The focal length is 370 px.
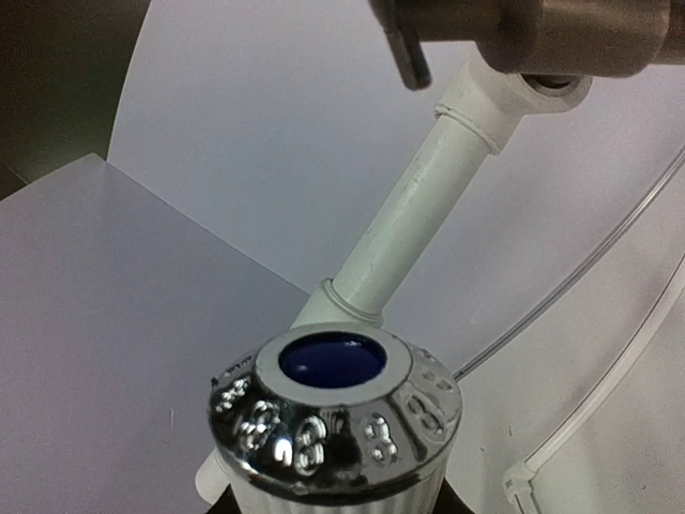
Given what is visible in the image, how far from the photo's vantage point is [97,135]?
2.514 feet

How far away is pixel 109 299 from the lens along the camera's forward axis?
0.513m

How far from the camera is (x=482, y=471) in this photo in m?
0.483

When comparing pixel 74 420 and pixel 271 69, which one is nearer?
pixel 74 420

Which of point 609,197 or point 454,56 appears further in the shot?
point 609,197

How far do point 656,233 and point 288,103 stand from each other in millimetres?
613

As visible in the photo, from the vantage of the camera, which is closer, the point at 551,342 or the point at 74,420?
the point at 74,420

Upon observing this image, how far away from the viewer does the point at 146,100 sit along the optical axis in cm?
62.3

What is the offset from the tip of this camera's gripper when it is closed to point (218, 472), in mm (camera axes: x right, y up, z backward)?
(-70, -75, -91)

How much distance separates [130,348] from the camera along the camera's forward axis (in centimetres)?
47.9

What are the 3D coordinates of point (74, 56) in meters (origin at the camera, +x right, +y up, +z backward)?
(-0.654, 0.507, -0.671)

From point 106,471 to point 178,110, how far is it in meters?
0.611

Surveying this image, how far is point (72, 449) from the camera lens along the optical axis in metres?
0.337

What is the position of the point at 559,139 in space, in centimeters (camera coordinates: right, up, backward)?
(35.1, 18.4, -48.3)

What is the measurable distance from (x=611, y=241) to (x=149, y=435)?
765mm

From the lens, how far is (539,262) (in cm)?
59.4

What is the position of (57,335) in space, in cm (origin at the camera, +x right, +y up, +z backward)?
(-40.1, -11.3, -42.2)

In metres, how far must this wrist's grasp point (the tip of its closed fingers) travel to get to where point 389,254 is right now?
0.079

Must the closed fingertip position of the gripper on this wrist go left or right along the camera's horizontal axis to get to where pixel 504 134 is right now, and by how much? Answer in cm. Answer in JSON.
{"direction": "right", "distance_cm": 6.5}

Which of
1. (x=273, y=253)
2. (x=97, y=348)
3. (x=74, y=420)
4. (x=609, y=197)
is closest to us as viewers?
(x=74, y=420)

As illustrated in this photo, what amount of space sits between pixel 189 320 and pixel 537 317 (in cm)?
60.9

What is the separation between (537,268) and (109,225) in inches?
31.41

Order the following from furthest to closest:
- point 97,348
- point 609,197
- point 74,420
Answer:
point 609,197, point 97,348, point 74,420

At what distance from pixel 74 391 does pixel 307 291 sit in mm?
484

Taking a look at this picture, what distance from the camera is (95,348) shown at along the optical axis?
44.7cm

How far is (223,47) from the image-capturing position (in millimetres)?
541

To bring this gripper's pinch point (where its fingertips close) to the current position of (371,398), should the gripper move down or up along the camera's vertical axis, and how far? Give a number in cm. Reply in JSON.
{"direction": "up", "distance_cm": 3.0}
